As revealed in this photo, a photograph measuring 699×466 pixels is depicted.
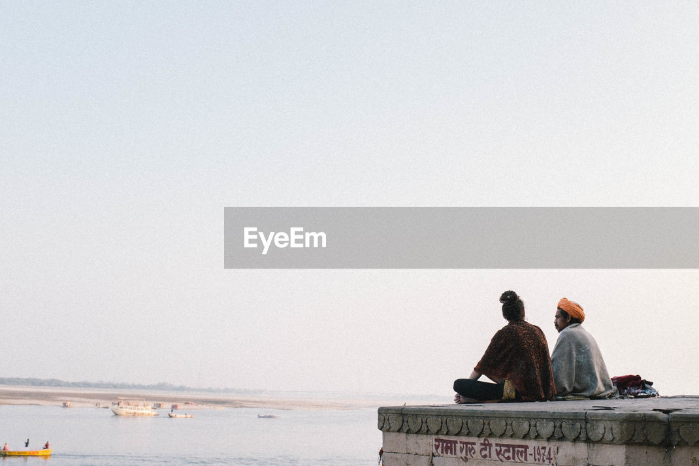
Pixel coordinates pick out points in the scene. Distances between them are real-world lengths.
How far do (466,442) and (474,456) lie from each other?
0.13 m

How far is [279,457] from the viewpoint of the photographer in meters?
69.6

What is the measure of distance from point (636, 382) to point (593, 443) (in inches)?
144

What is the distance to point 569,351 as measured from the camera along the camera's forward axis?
7587mm

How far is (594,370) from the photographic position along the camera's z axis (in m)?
7.50

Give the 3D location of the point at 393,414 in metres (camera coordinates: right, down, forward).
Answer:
(0.38, 1.57, 6.68)

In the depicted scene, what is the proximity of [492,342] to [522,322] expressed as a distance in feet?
1.27

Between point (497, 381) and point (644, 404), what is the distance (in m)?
1.54

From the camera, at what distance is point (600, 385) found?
7.52m

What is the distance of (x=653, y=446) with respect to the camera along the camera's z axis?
508 cm

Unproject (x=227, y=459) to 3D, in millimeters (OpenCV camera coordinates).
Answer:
(-10696, 19820, 67380)

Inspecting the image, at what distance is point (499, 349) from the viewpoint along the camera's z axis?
287 inches

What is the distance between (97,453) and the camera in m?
70.9

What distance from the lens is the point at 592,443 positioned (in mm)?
5198

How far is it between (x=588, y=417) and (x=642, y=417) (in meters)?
0.35

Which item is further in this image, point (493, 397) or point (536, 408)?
point (493, 397)

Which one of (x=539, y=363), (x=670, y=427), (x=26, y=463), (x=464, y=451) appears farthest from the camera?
(x=26, y=463)

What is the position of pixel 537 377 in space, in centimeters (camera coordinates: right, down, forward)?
(174, 134, 716)

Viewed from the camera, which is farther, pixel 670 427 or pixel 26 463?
pixel 26 463

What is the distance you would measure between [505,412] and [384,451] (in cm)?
148

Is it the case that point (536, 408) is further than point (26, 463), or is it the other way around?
point (26, 463)

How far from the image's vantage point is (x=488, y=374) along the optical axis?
24.0ft

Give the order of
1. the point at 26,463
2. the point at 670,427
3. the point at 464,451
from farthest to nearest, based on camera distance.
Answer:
the point at 26,463 → the point at 464,451 → the point at 670,427
